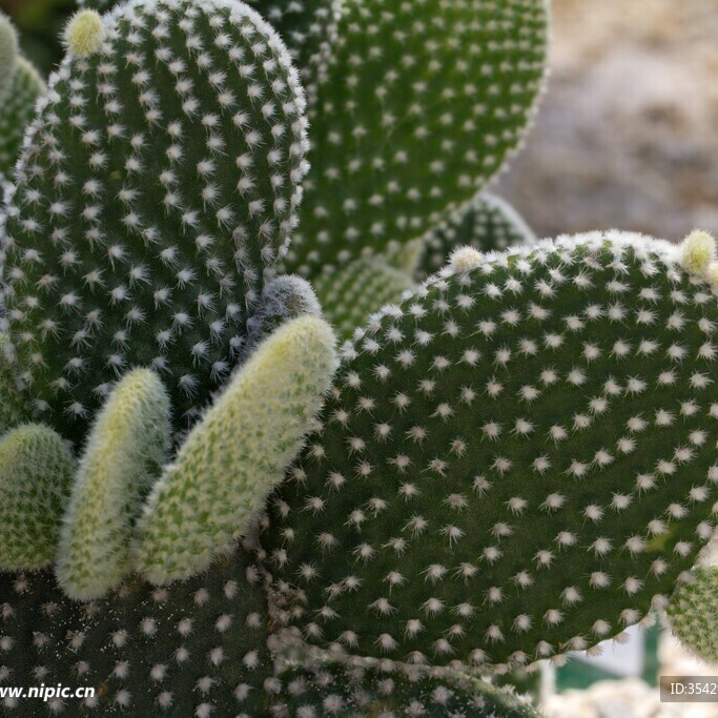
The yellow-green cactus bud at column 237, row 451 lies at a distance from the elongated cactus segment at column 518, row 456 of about 58 mm.
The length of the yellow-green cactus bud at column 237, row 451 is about 59 mm.
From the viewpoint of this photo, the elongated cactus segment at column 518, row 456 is 340 mm away.
